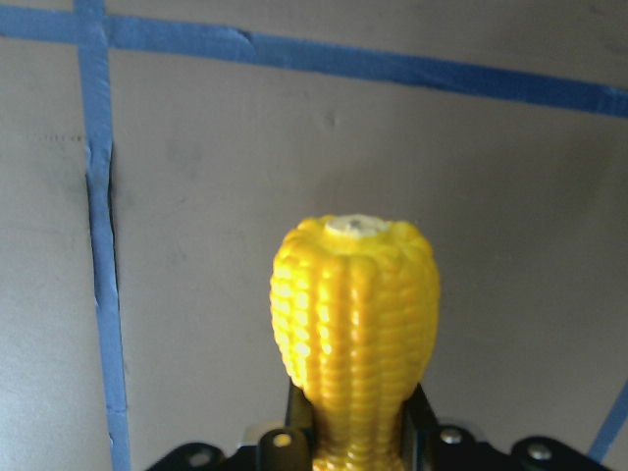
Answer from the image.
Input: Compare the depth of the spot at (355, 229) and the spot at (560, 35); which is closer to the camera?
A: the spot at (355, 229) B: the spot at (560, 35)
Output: A
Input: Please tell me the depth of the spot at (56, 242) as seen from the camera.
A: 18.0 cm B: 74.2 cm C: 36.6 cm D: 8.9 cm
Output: A
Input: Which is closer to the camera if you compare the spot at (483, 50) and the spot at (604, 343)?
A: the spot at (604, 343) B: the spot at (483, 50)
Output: B
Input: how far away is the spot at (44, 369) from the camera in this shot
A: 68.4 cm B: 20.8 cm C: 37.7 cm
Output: B
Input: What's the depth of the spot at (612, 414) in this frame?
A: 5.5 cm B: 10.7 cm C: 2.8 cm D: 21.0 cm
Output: D
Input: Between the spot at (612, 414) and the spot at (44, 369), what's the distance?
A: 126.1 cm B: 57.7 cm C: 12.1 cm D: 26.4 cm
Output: D
